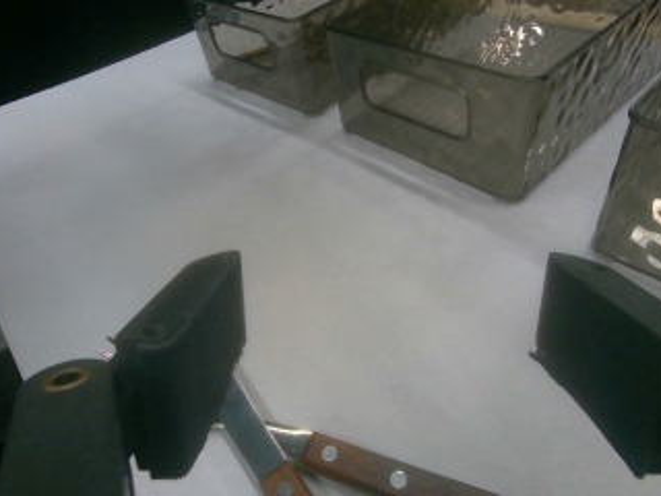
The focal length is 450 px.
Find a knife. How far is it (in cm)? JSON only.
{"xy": [275, 472], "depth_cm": 16.4}
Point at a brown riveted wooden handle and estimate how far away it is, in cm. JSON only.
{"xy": [343, 461], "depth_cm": 16.4}
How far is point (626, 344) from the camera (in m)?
0.076
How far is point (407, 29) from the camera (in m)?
0.344
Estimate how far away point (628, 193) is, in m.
0.195
